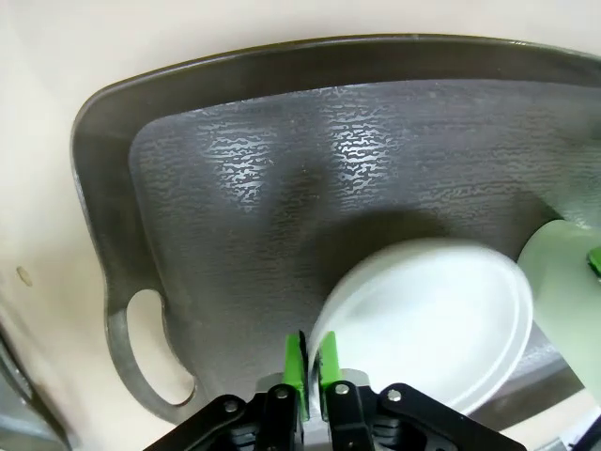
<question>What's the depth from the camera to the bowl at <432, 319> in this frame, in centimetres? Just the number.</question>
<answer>16.1</answer>
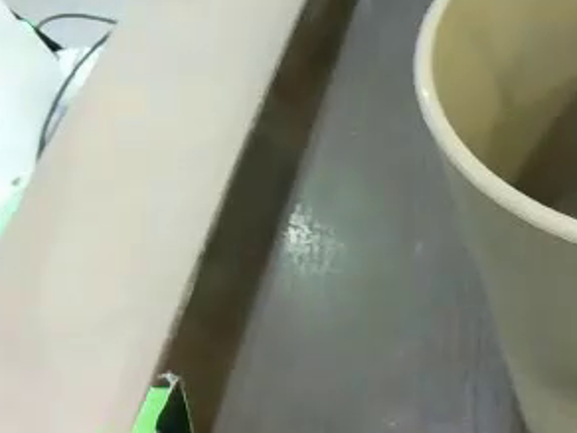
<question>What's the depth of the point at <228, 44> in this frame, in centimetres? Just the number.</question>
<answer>42.3</answer>
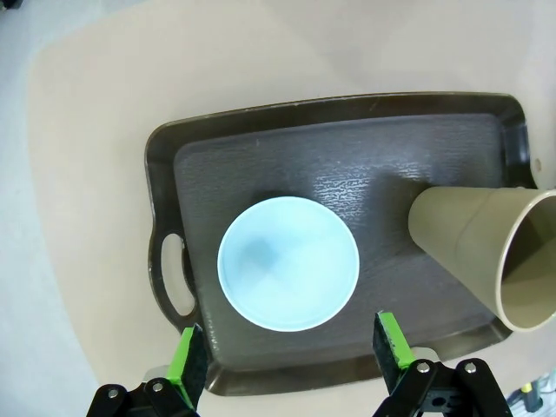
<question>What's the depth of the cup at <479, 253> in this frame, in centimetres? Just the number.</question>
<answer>15.8</answer>
